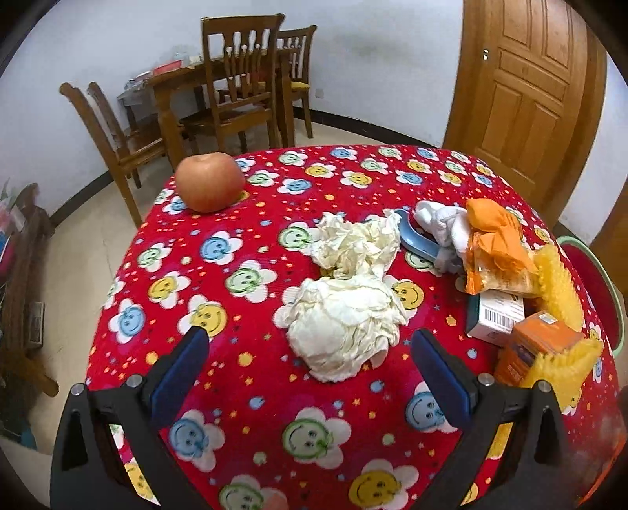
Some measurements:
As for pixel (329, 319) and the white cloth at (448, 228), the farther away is the white cloth at (448, 228).
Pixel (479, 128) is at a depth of 122.0 centimetres.
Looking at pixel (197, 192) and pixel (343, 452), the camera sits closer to pixel (343, 452).
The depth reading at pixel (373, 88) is 141.9 centimetres.
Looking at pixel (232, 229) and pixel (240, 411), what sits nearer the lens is pixel (240, 411).
